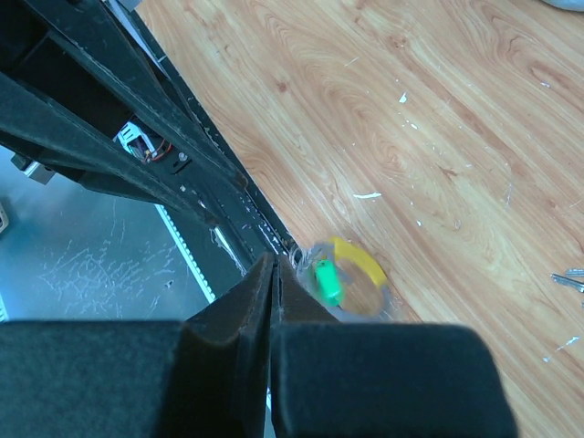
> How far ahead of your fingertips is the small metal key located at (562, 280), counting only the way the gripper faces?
Around 10.8 cm forward.
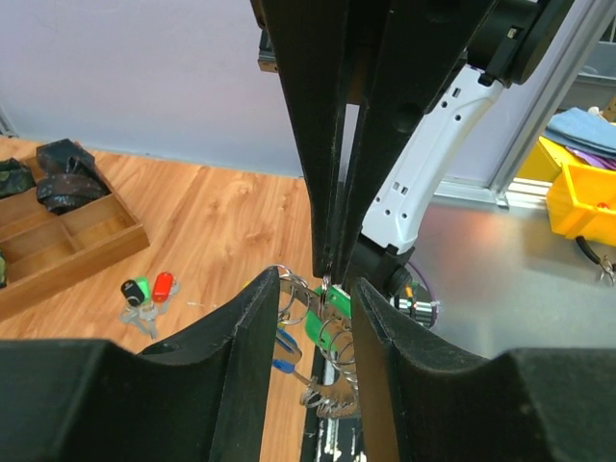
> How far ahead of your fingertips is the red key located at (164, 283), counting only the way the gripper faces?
Around 20.3 cm forward.
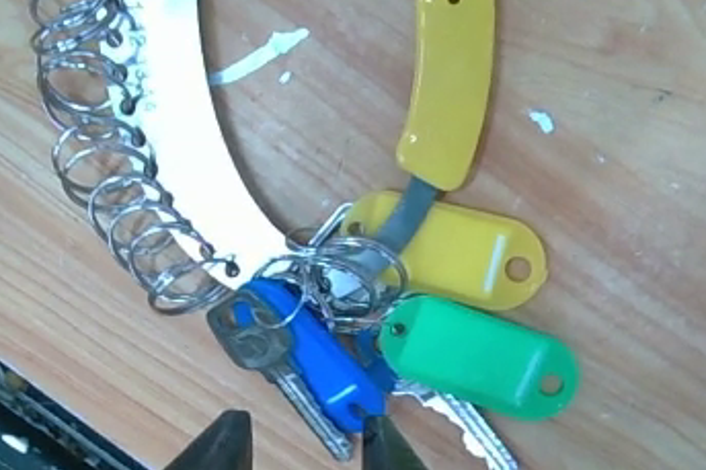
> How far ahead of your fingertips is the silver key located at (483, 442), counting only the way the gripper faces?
Around 2.7 cm forward.
